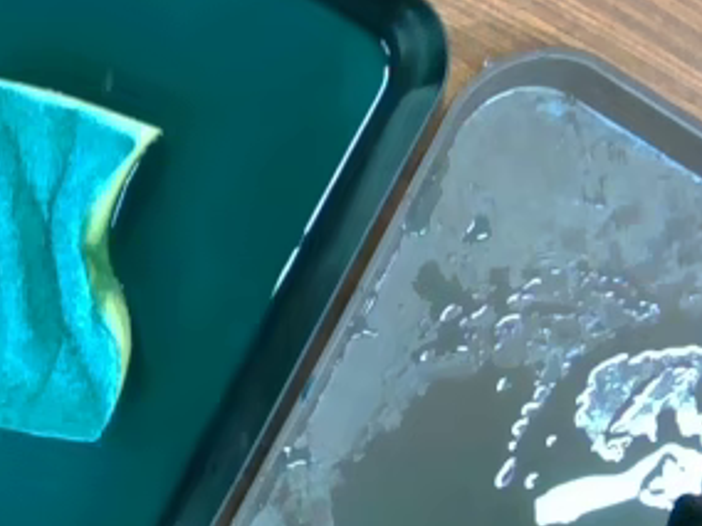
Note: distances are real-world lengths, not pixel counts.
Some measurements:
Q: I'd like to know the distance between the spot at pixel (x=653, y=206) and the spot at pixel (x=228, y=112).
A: around 18.3 centimeters
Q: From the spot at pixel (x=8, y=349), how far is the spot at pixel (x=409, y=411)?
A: around 16.0 centimeters
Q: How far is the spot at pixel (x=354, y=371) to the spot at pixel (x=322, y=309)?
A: around 3.7 centimeters
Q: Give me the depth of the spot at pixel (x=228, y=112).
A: around 29.3 centimeters
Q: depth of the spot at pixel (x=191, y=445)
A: around 30.8 centimeters
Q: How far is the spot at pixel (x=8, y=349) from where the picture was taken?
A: around 25.8 centimeters
